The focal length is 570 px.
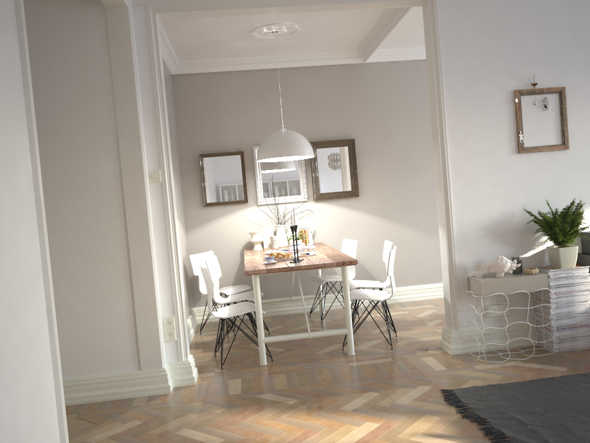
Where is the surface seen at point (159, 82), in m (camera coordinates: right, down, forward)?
(-0.95, -0.97, 3.99)

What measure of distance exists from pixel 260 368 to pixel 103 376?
1.12 m

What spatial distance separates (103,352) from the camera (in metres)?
3.88

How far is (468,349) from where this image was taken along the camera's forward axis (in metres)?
4.20

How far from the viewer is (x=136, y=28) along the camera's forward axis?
3.96 meters

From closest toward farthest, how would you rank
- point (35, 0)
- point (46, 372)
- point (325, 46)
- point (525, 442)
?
point (46, 372)
point (525, 442)
point (35, 0)
point (325, 46)

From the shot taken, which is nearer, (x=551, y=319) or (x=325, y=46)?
(x=551, y=319)

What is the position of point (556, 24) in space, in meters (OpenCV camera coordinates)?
(1.95, -1.47, 4.23)

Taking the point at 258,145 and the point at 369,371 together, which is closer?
the point at 369,371

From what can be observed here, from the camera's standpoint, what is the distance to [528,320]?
14.0 feet

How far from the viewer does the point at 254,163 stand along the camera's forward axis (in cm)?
614

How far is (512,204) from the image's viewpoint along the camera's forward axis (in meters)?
4.24

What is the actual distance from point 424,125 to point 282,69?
1682 millimetres

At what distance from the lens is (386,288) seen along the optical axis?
20.8 feet

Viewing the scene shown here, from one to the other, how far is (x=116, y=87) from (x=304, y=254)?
2061 millimetres

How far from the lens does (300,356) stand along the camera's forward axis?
4.52 metres

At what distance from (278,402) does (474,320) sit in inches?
65.2

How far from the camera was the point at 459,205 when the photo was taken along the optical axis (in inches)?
166

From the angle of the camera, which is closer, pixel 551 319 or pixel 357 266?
pixel 551 319

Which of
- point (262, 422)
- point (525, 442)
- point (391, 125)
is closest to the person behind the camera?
point (525, 442)

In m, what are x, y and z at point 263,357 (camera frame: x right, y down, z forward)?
(-0.24, 1.04, 4.38)

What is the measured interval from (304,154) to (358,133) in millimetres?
1428

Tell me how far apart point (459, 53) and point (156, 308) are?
283cm
